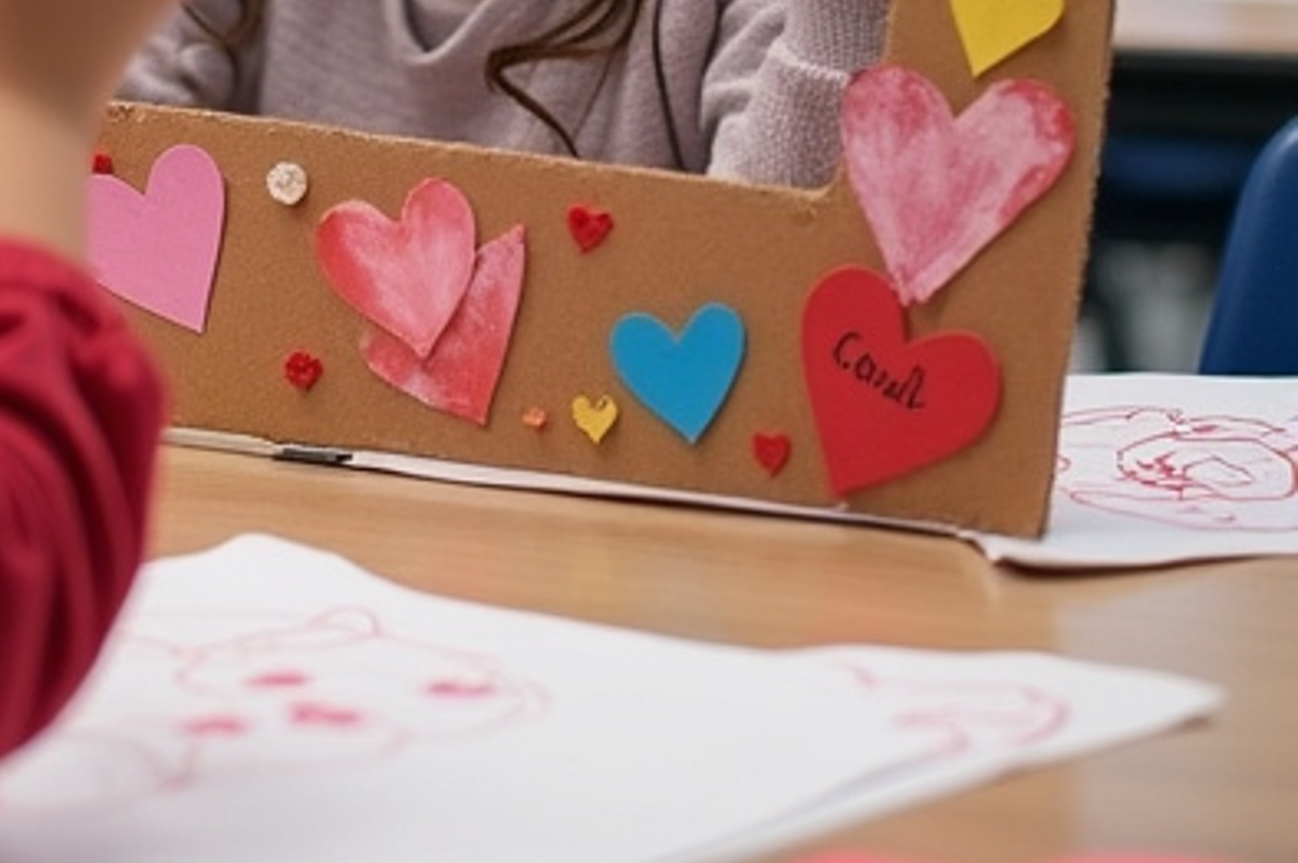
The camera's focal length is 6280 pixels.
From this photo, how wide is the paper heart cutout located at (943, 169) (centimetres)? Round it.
7
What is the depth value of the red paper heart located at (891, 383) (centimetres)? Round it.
193
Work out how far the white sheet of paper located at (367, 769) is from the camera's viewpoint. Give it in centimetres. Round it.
165
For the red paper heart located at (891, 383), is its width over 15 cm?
No
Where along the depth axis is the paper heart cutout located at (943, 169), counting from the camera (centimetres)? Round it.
193
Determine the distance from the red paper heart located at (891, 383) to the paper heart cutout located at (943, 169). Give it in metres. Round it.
0.07
